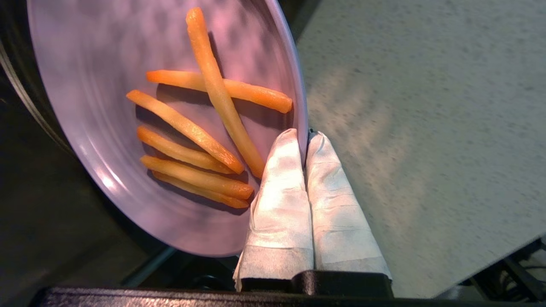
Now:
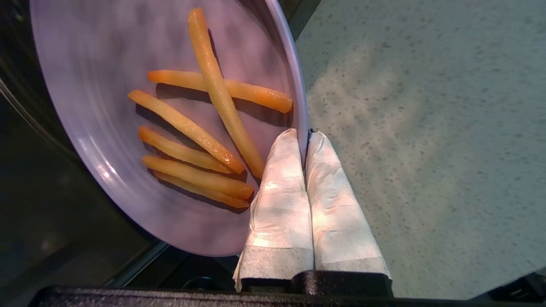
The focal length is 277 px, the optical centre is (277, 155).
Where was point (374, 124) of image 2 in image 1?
[352, 136]
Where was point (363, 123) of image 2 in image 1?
[343, 135]
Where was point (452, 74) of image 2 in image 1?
[412, 93]
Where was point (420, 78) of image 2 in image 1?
[386, 97]
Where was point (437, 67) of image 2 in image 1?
[399, 87]
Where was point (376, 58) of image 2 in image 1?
[350, 80]
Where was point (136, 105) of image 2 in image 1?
moved
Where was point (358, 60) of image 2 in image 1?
[336, 83]
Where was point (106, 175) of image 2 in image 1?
moved
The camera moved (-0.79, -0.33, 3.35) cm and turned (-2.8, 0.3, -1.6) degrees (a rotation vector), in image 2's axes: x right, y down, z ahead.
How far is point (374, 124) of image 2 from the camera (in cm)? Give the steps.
Match in image 1: (352, 136)
Lens distortion: small
Without the rotation = (352, 136) rotated by (2.8, -0.3, 1.6) degrees = (351, 124)
Disparity in x = 351 − 374 = -23 px
Pixels from centre = 351 − 277 = 74 px
Depth = (focal length × move right − pixels from centre × move ahead) / disparity = (277 × (-0.79) − 74 × 3.35) / (-23) = (-218.83 − 247.9) / (-23) = -466.73 / (-23) = 20.3 cm
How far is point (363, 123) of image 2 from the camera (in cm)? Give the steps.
Match in image 1: (343, 135)
Lens distortion: small
Without the rotation = (343, 135) rotated by (2.8, -0.3, 1.6) degrees = (342, 123)
Disparity in x = 342 − 363 = -21 px
Pixels from centre = 342 − 277 = 65 px
Depth = (focal length × move right − pixels from centre × move ahead) / disparity = (277 × (-0.79) − 65 × 3.35) / (-21) = (-218.83 − 217.75) / (-21) = -436.58 / (-21) = 20.8 cm
